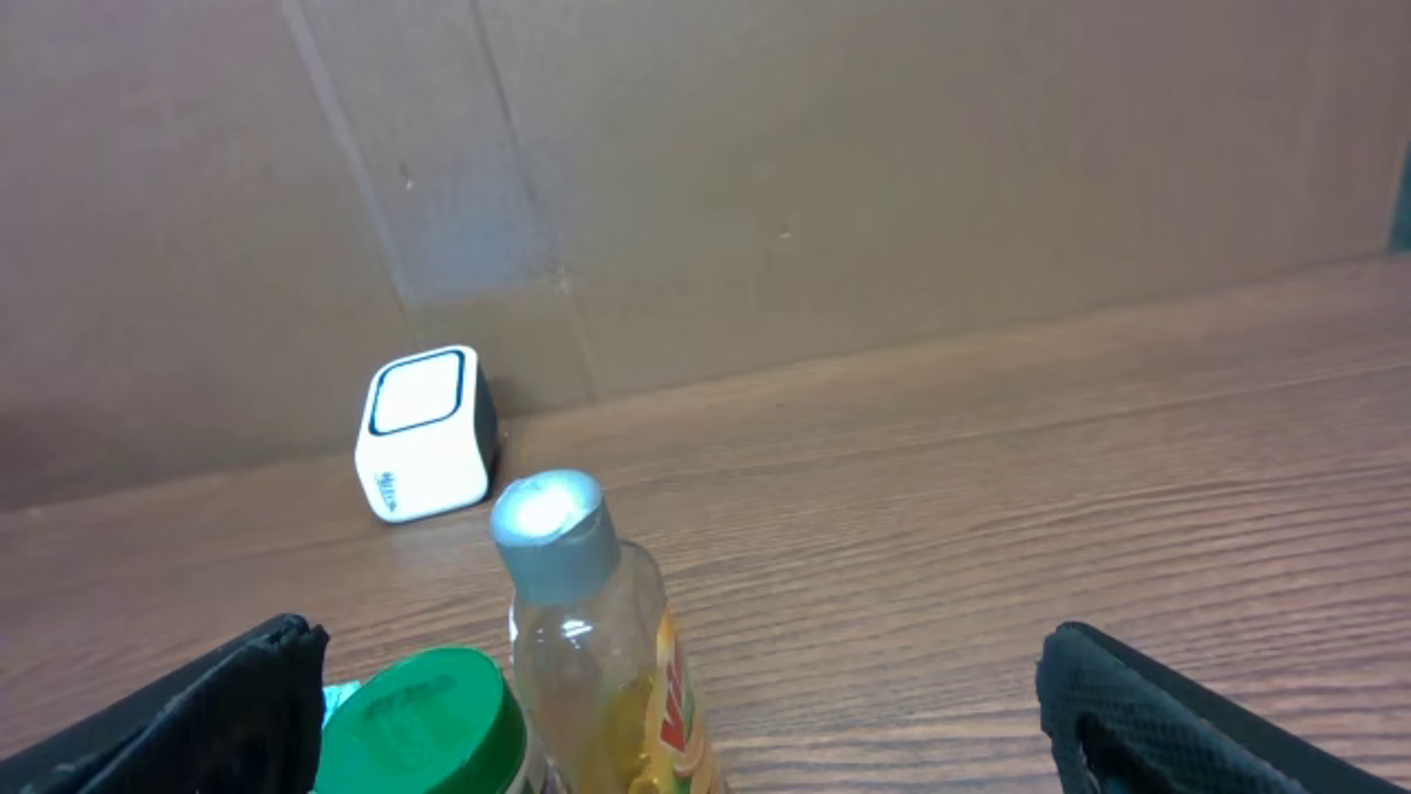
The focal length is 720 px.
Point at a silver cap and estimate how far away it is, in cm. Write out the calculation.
Location: (552, 521)
Edges: (534, 475), (576, 600)
Apparent size = √((576 − 534)² + (600 − 475)²) = 132 px
True size ≈ 3.5 cm
Depth = focal length × true size / apparent size = 720 × 3.5 / 132 = 19.1 cm
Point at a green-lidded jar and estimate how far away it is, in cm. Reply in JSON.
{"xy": [428, 735], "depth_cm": 23.3}
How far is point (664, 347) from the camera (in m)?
0.636
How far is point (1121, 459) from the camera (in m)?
0.412
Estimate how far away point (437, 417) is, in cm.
53.0
